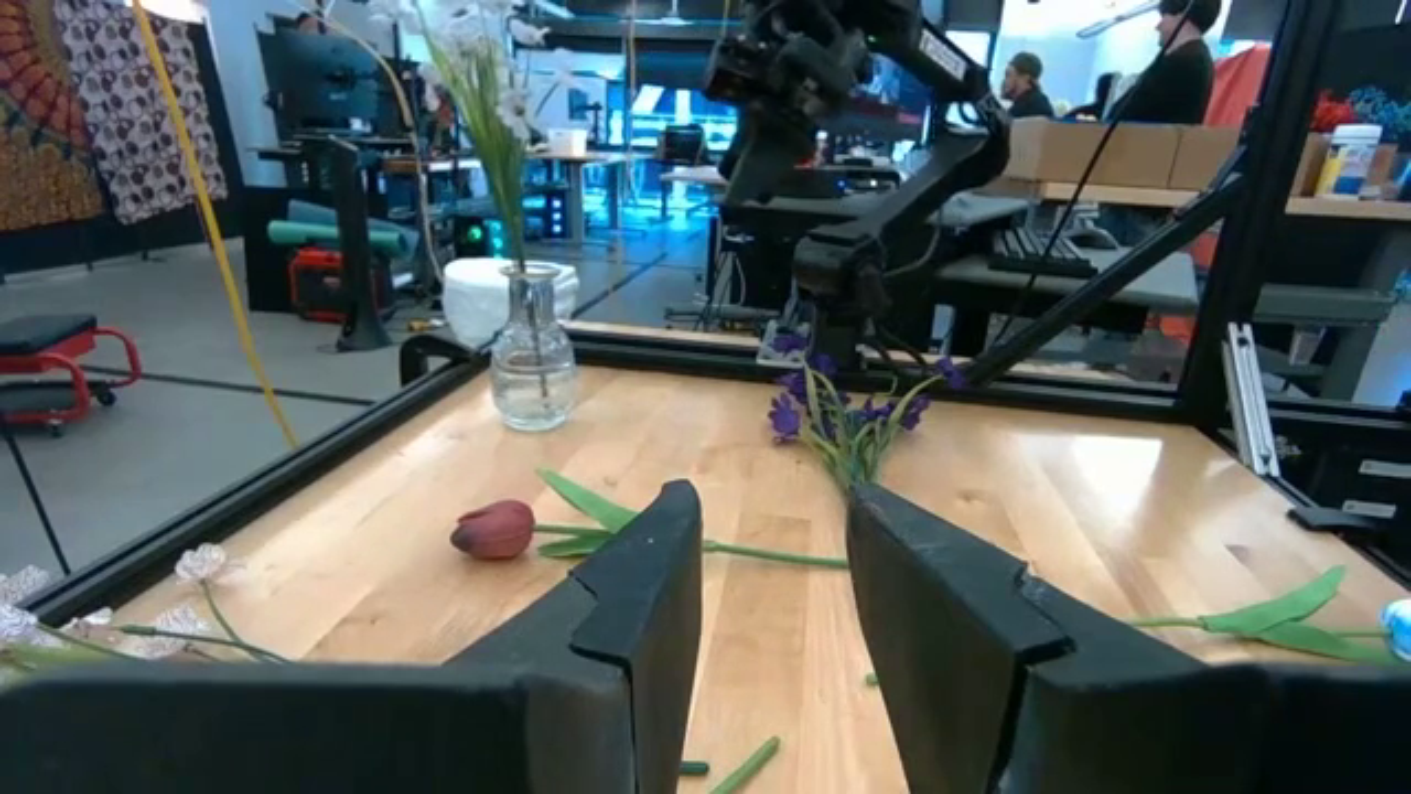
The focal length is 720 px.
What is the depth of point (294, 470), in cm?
49.1
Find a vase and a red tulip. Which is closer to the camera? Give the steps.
Vase: pixel (532, 351), depth ~ 59.0 cm
Red tulip: pixel (492, 537), depth ~ 40.9 cm
Depths: 40.9 < 59.0
Closer to the camera: red tulip
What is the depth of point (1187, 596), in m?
0.43
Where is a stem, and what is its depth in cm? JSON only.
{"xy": [766, 750], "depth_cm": 29.7}
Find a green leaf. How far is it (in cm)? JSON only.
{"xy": [596, 506], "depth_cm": 47.5}
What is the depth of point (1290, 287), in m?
2.61
